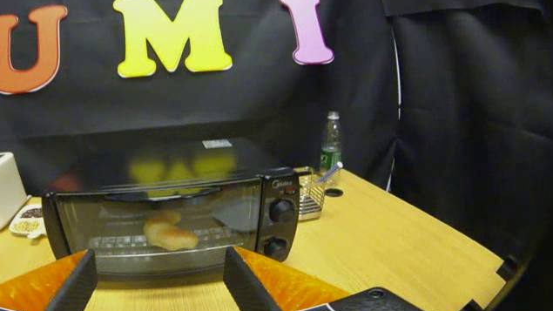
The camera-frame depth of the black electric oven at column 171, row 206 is 30.2 centimeters.
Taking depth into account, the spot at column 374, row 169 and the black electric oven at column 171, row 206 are 89.6 centimeters apart.
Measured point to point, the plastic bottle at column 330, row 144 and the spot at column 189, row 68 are 44.3 centimeters apart.
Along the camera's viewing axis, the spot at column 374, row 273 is 39.9 centimeters out.
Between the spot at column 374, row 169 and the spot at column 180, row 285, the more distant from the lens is the spot at column 374, row 169.
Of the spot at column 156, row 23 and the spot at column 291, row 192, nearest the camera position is the spot at column 291, row 192.
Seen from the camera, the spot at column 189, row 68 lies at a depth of 71.1 centimeters.
